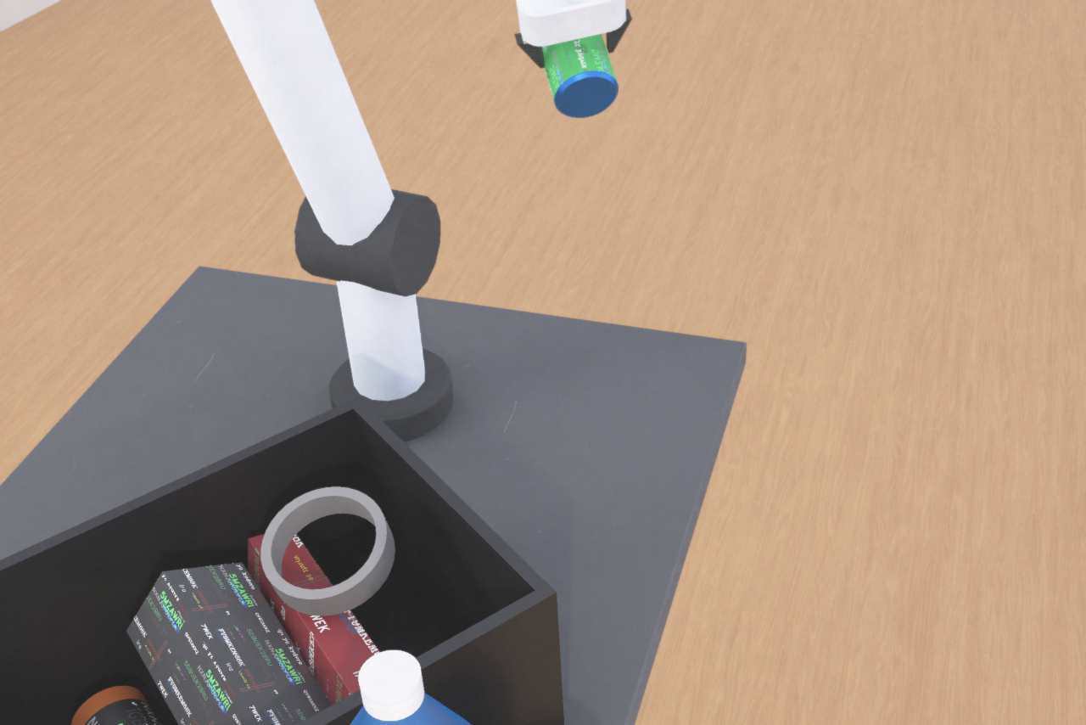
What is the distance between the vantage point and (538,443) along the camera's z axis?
1.255 m

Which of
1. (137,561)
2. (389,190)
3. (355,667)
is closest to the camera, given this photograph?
(355,667)

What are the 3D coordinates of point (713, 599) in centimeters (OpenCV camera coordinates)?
(28.5, 39.7, 226.4)

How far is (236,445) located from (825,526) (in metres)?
1.382

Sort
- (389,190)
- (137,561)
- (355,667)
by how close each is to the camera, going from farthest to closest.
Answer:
(389,190) > (137,561) > (355,667)

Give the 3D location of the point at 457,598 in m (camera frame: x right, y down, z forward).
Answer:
(-0.064, 0.176, 1.010)

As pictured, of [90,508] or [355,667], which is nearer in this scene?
[355,667]

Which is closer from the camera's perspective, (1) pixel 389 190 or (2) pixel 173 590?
(2) pixel 173 590

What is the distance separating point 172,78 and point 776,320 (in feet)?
6.823

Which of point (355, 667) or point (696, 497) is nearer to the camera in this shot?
point (355, 667)

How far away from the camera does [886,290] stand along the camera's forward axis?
9.699 feet

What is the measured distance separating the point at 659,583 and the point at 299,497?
312 mm

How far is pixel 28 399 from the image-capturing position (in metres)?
2.790

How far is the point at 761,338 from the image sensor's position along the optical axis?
284.0 centimetres

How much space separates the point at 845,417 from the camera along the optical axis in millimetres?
2623

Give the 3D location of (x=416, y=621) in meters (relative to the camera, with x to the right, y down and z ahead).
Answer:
(-0.102, 0.208, 1.084)

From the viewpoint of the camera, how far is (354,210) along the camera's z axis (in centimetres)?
111.4

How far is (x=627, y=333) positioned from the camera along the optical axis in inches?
54.59

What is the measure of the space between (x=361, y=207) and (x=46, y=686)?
44.1cm

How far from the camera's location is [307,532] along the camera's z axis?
1.071 metres

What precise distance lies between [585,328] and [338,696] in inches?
22.90

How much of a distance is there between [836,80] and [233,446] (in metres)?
2.879

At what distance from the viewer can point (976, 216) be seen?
10.430 feet
